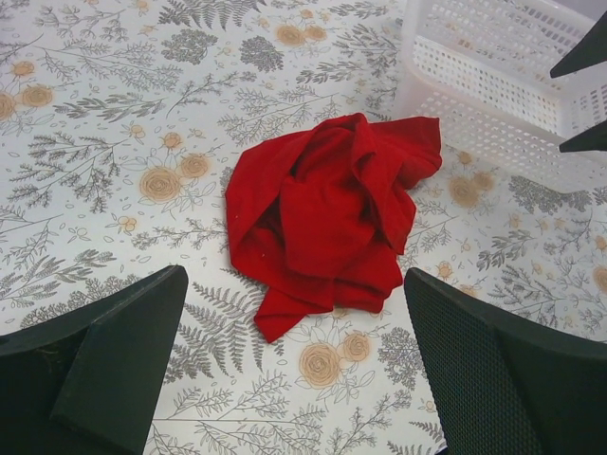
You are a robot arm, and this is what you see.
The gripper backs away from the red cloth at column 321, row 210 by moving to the left.
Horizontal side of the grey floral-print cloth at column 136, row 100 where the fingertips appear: right
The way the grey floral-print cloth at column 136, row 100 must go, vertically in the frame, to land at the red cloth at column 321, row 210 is down.
